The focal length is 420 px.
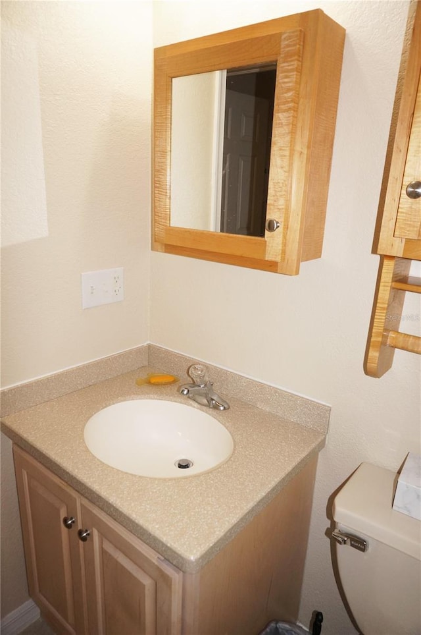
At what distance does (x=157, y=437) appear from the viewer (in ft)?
4.36

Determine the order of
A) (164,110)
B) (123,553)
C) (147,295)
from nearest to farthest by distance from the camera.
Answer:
(123,553) < (164,110) < (147,295)

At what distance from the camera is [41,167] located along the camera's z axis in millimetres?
1114

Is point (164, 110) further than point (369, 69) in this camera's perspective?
Yes

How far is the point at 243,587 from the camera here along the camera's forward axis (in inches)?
40.1

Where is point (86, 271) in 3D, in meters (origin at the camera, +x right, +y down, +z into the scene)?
(-0.38, -0.14, 1.30)

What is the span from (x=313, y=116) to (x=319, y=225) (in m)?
0.26

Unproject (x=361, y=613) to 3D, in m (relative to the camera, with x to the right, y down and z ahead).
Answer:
(0.38, 0.74, 1.06)

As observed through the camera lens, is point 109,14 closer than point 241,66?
No

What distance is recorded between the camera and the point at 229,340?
1352mm

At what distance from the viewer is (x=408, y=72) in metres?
0.74

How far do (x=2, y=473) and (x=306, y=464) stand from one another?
870 millimetres

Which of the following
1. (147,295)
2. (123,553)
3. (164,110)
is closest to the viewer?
(123,553)

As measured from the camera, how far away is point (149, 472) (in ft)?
3.88

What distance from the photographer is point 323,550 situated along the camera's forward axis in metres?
1.29

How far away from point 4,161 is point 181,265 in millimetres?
592

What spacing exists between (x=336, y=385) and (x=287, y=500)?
33cm

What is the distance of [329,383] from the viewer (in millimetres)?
1172

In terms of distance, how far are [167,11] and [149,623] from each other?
1.61 metres

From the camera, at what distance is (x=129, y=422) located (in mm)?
1322

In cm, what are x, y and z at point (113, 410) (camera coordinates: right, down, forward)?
(-29, 28, 129)

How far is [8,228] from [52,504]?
73 centimetres

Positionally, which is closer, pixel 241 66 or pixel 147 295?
pixel 241 66
